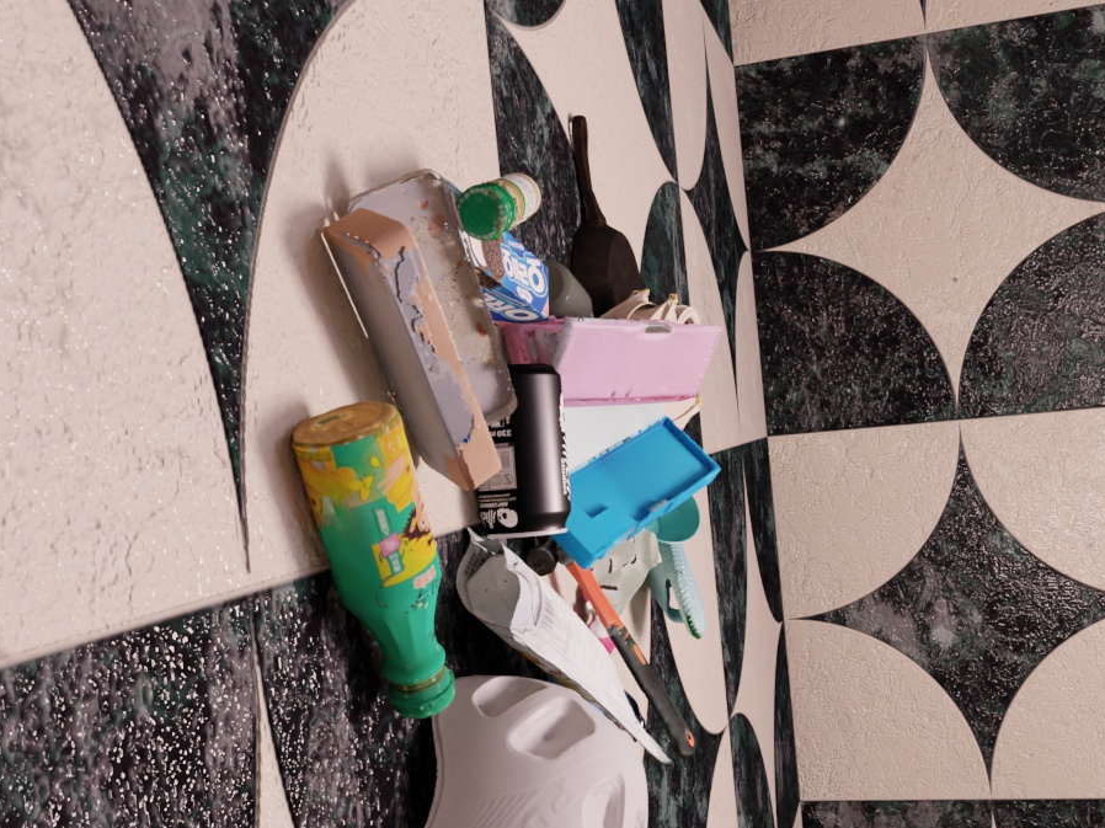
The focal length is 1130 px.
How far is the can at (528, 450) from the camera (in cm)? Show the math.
Edges: (523, 364), (522, 537)
True size ≈ 15.0 cm
Apparent size = √((523 − 522)² + (537 − 364)²) = 173 px
Depth = focal length × true size / apparent size = 1130 × 15.0 / 173 = 98.0 cm
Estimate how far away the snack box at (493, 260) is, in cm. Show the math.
Edges: (441, 177), (501, 322)
True size ≈ 13.0 cm
Apparent size = √((501 − 441)² + (322 − 177)²) = 157 px
Depth = focal length × true size / apparent size = 1130 × 13.0 / 157 = 93.6 cm
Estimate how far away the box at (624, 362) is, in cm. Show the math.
Edges: (501, 334), (720, 334)
True size ≈ 21.8 cm
Apparent size = 720 − 501 = 219 px
Depth = focal length × true size / apparent size = 1130 × 21.8 / 219 = 112.5 cm
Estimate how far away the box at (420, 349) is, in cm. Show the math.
Edges: (373, 189), (497, 474)
True size ≈ 22.2 cm
Apparent size = √((497 − 373)² + (474 − 189)²) = 311 px
Depth = focal length × true size / apparent size = 1130 × 22.2 / 311 = 80.7 cm
